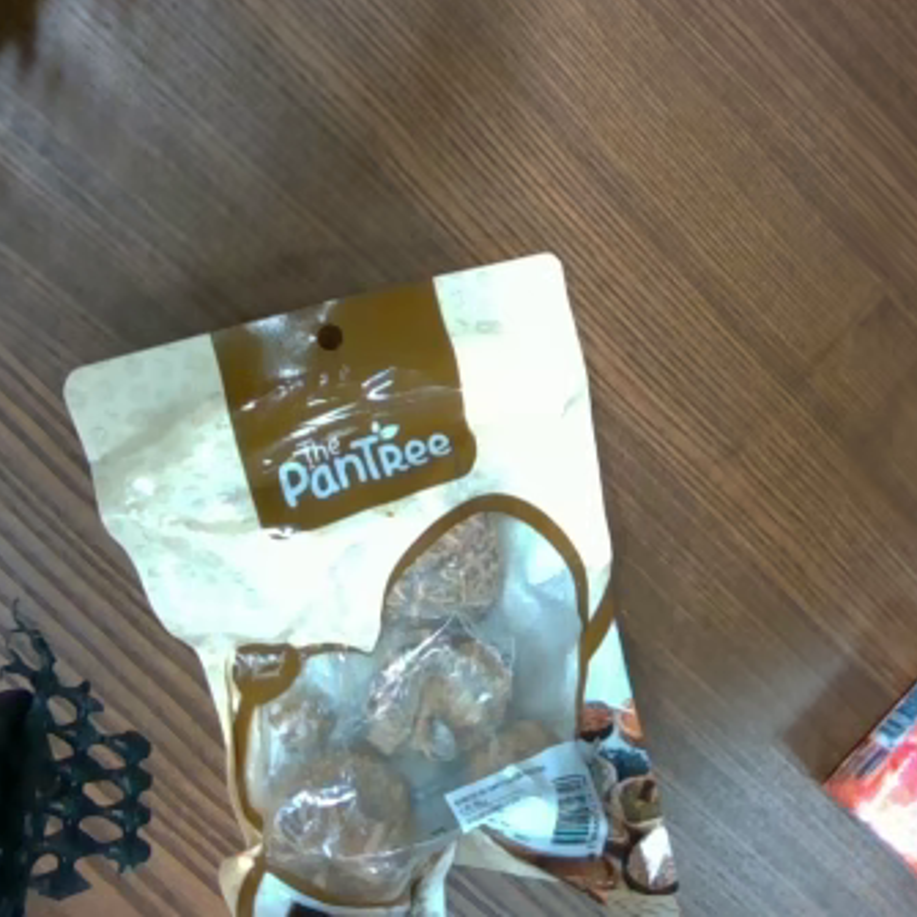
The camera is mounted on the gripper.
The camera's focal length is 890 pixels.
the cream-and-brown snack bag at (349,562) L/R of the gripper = Left
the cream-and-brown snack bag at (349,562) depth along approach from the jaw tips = 6.0 inches
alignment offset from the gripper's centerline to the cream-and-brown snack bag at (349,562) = 1.8 inches left, 3.3 inches down
